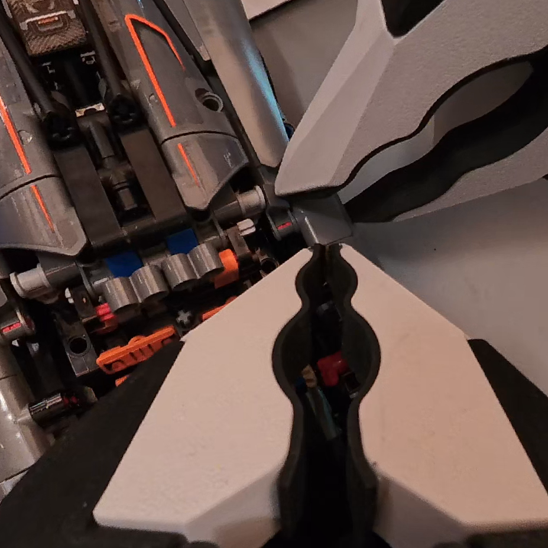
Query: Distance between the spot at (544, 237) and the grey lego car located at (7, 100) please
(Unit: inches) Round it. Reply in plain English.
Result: About 8 in.
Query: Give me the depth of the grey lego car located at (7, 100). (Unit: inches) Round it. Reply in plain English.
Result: About 5 in from the camera.
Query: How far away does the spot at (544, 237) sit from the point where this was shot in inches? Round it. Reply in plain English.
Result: I'd say 8 in.
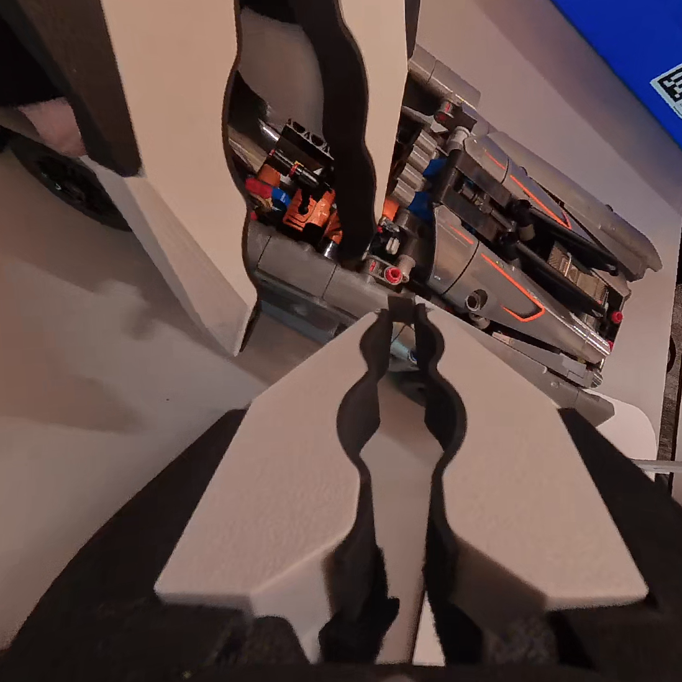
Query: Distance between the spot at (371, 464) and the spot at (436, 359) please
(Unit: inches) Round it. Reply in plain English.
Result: About 5 in.
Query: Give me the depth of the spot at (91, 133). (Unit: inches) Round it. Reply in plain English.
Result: About 4 in from the camera.
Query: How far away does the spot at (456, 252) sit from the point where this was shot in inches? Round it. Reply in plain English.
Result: I'd say 7 in.
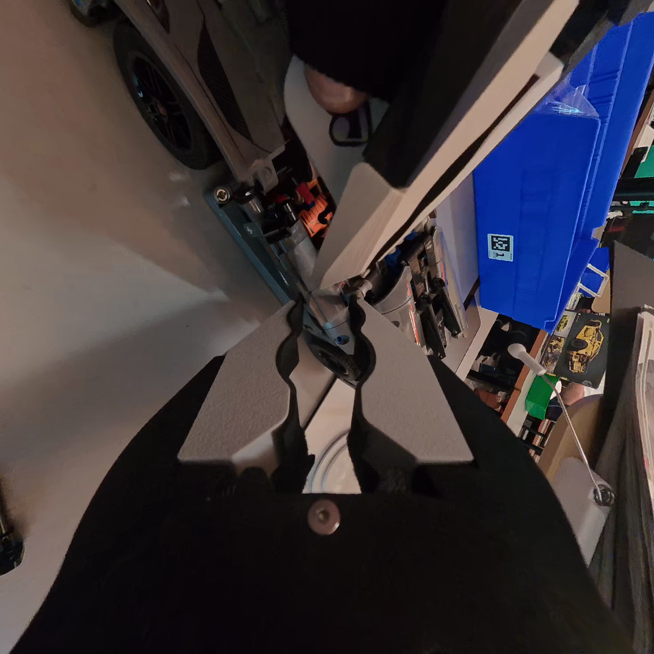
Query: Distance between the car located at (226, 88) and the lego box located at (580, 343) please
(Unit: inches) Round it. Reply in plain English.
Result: About 79 in.
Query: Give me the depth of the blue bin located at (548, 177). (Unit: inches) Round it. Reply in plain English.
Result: About 10 in from the camera.
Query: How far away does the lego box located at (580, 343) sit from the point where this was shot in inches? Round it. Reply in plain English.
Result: I'd say 59 in.
